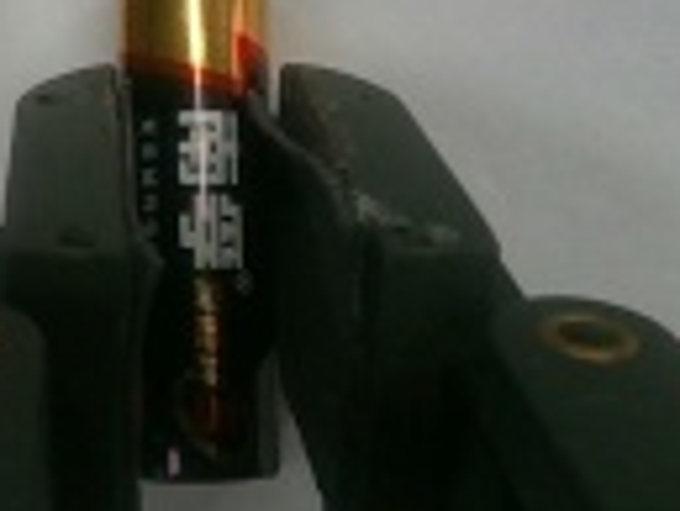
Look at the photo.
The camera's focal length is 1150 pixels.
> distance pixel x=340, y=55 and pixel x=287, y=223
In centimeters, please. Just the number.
3.1
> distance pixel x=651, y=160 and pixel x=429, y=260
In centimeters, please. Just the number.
4.7
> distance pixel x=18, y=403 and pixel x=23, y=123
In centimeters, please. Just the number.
3.3
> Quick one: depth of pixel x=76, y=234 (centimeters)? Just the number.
7.5
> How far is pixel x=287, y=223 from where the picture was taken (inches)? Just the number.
3.5
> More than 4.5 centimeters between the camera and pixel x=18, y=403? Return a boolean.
True
